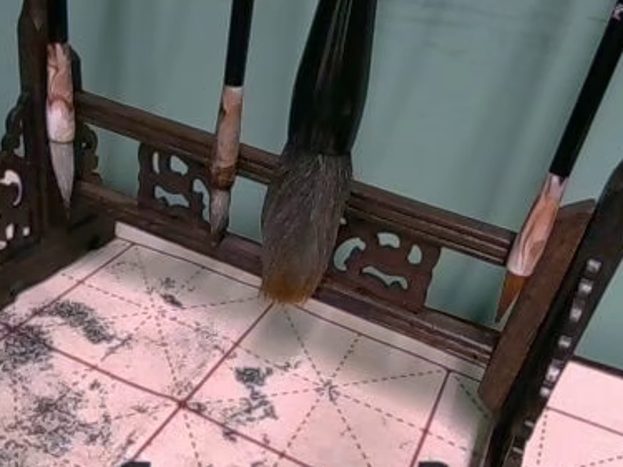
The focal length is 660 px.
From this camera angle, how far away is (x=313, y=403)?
297 mm

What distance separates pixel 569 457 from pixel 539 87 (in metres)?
0.17

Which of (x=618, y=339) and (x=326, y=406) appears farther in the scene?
(x=618, y=339)

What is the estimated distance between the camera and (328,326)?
347 millimetres

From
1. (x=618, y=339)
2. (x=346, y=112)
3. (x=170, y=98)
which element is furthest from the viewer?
(x=170, y=98)

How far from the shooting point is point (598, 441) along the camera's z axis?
0.31m

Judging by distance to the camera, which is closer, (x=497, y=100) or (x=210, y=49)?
(x=497, y=100)

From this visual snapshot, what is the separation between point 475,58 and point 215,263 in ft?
0.58

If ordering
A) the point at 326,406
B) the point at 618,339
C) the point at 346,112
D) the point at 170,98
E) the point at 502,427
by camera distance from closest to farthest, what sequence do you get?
the point at 346,112, the point at 502,427, the point at 326,406, the point at 618,339, the point at 170,98

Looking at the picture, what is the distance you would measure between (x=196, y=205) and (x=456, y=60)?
146 millimetres

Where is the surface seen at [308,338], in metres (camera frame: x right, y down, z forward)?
(-0.002, 0.054, 0.336)

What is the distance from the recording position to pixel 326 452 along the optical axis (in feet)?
0.90

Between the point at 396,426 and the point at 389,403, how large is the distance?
15 millimetres

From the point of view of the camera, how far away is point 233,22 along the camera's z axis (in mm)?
237

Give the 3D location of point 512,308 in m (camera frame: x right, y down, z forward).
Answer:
(0.074, 0.028, 0.250)

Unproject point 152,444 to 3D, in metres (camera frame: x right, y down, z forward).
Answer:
(-0.066, 0.087, 0.260)

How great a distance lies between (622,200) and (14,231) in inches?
10.50

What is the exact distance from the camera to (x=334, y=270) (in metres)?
0.28

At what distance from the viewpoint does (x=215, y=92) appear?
38.1 centimetres

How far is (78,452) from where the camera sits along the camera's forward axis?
0.25 metres

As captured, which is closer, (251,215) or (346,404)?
(346,404)

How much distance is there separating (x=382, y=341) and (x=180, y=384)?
0.366 feet

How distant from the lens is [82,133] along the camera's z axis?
303mm
